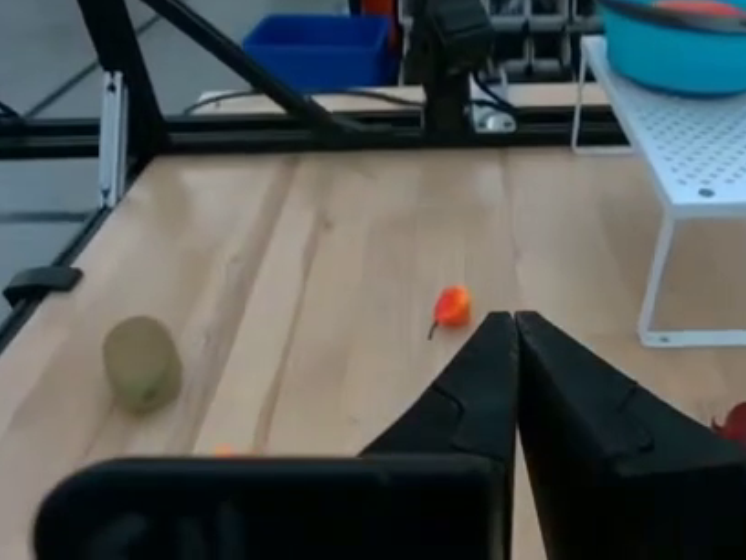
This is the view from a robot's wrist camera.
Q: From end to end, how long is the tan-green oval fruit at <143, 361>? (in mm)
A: about 68 millimetres
